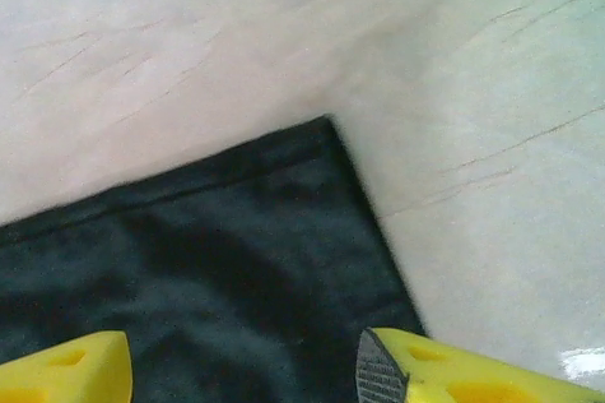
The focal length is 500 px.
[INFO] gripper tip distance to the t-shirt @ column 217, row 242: 84mm
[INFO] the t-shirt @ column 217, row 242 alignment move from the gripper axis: left by 9mm, down by 29mm
